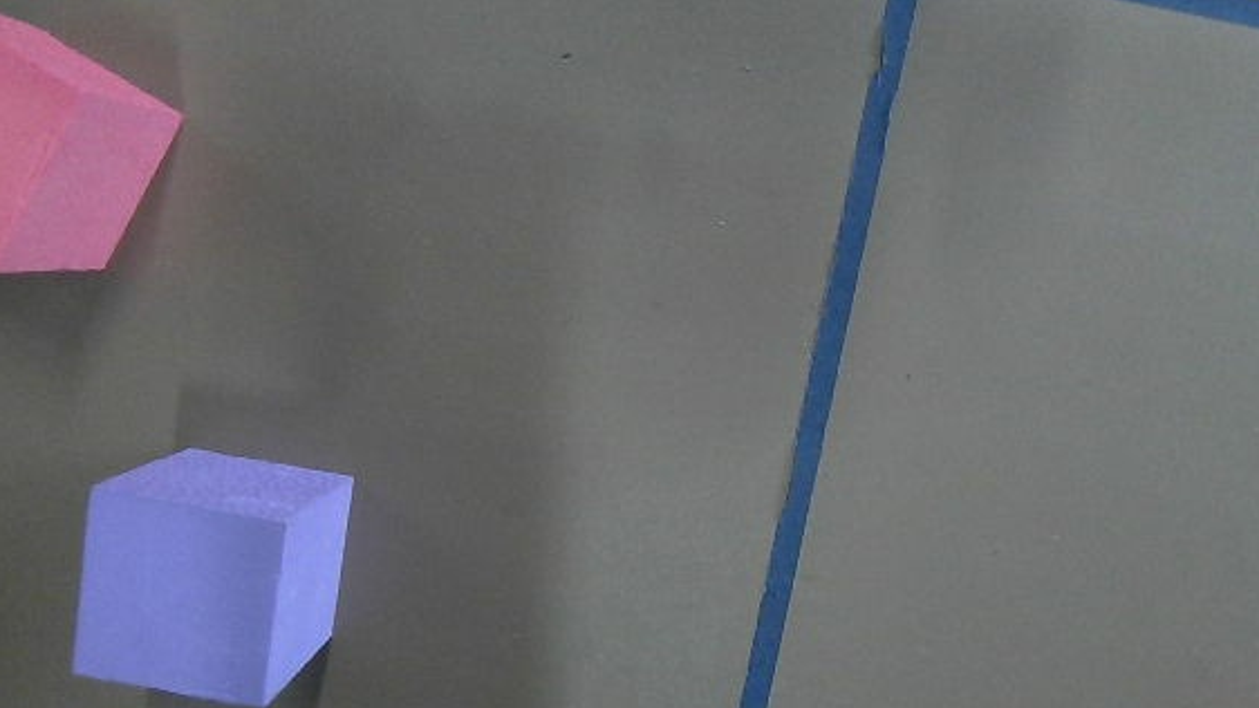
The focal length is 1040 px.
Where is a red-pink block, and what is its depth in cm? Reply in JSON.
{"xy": [61, 144], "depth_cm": 30.3}
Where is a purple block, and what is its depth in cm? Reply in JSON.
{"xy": [207, 574], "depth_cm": 31.3}
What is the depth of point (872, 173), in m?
0.359
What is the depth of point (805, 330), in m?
0.365
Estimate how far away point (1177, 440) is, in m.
0.371
